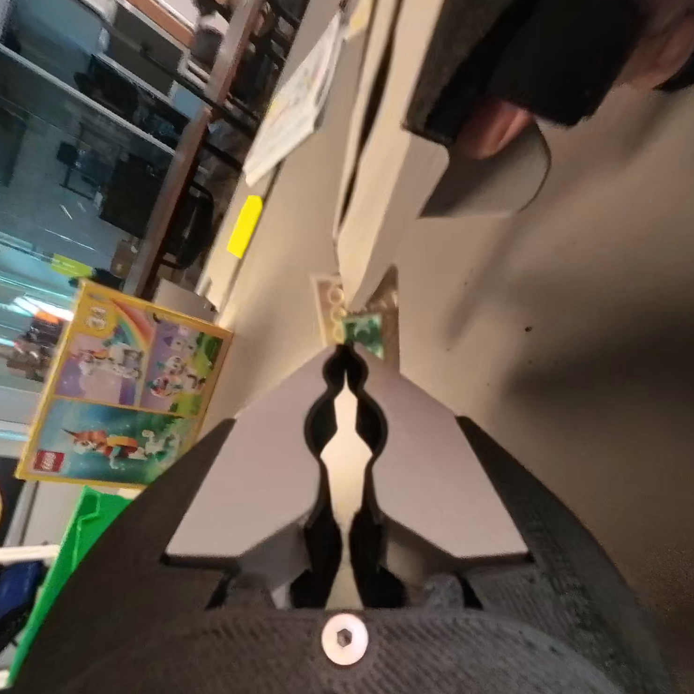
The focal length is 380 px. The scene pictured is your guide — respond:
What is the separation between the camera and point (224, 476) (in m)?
0.076

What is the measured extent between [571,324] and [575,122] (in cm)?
6.9

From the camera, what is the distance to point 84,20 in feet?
16.171

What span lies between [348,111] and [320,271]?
0.165 meters

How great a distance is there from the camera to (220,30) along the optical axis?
461.6 cm

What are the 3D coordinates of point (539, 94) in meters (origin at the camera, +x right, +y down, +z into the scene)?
(0.045, -0.058, 0.094)

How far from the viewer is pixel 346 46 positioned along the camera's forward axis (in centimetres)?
42.6

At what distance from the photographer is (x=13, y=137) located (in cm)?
472.2

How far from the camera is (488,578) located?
58mm

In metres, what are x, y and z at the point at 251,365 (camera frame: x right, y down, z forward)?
(-0.091, 0.020, 0.361)

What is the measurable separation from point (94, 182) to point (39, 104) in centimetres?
89.5

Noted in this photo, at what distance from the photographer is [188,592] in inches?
2.18

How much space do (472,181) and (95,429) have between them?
0.395 meters

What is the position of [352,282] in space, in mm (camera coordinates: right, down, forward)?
(2, -22, 136)

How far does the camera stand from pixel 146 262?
7.023 ft

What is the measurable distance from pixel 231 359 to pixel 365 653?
15.07 inches

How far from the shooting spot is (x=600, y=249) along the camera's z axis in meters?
0.142
